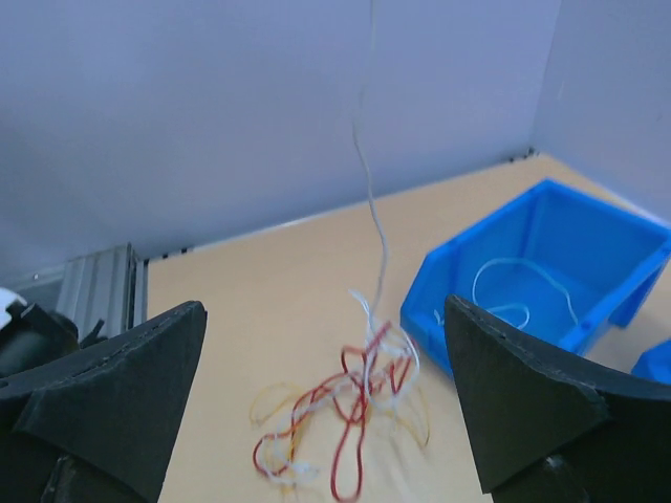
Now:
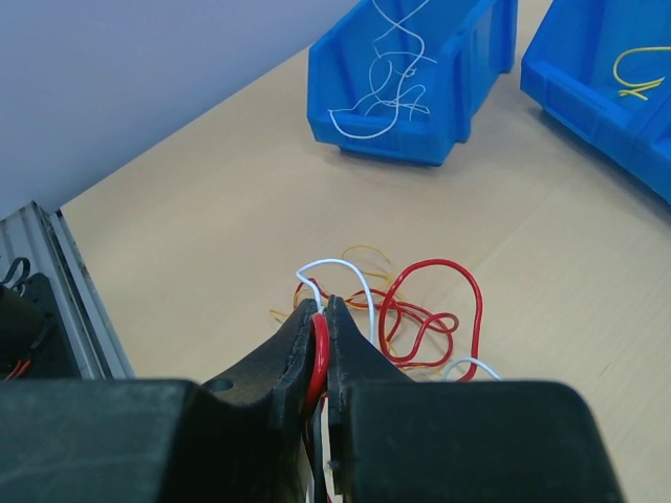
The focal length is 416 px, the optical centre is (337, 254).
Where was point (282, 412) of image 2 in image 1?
on the gripper
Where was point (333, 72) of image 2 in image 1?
[442, 276]
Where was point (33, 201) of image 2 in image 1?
[129, 242]
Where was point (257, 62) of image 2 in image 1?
[375, 180]
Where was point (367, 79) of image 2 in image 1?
[473, 279]
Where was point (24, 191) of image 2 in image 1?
[125, 233]
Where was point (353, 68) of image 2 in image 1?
[463, 271]
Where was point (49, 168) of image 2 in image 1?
[154, 221]
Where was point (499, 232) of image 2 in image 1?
out of view
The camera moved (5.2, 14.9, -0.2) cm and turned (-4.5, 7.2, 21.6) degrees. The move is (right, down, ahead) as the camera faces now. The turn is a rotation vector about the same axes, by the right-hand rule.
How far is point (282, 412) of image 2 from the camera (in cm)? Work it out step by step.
In image 1: it moves with the camera, so can't triangulate
Depth by eye ≈ 5.5 cm
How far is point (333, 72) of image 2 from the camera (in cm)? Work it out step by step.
In image 1: (442, 276)
Lens distortion: small
Corrected for the turn = (442, 276) rotated by (4.5, -7.2, -21.6) degrees = (384, 214)
Disparity in y = 214 - 72 = 142 px
Pixels from centre = 214 - 254 = -40 px
Depth = (focal length · move down - pixels from centre · move ahead) / disparity = (416 · 14.9 - (-40) · (-0.2)) / 142 = (6198.4 - 8) / 142 = 6190.4 / 142 = 43.6 cm
